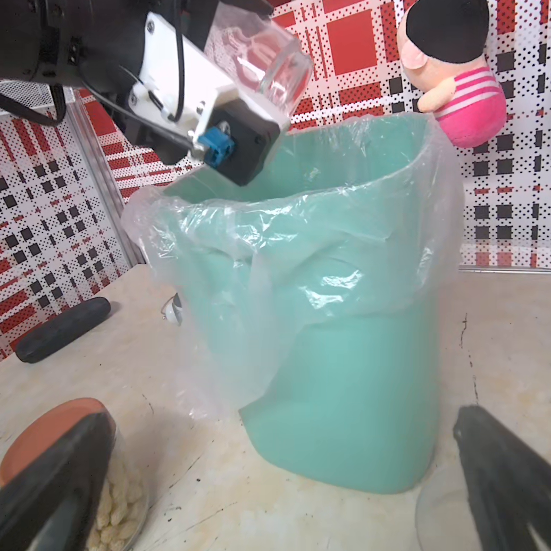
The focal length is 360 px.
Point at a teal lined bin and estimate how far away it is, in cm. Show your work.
Location: (345, 394)
Edges: (201, 366), (457, 270)
Apparent span = √((457 − 201)² + (366 − 270)²) = 273 px
Physical span ≈ 20.1 cm
Depth = focal length × physical span ÷ apparent span = 360 × 20.1 ÷ 273 = 26.5 cm
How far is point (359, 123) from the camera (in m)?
0.36
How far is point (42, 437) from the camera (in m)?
0.30
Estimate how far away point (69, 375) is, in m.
0.57
